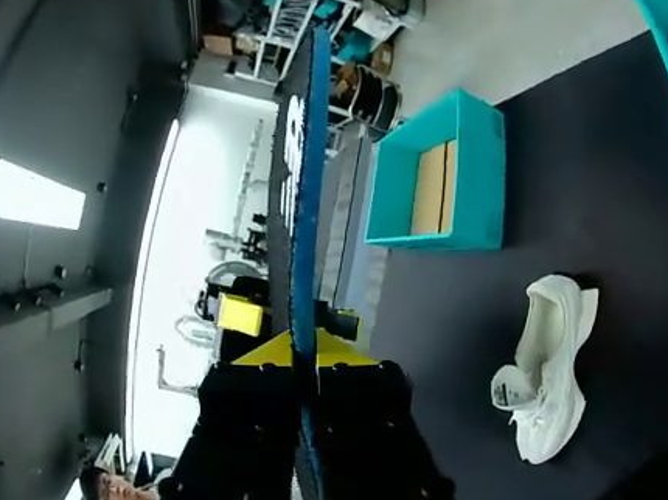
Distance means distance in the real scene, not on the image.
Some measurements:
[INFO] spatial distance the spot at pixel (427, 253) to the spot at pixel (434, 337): 219 mm.
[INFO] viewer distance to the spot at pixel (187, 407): 4557 mm.
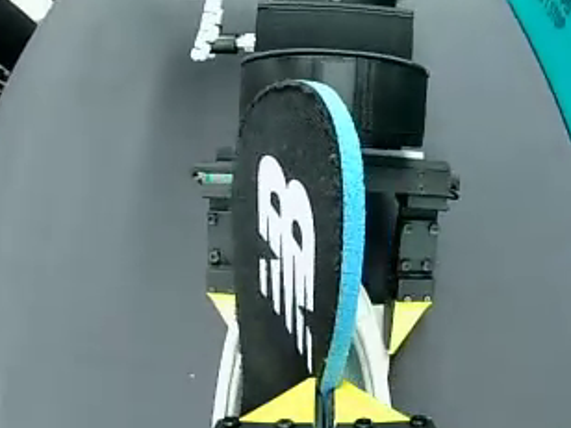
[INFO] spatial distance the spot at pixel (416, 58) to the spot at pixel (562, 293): 226 mm.
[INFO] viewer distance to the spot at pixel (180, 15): 394 mm.
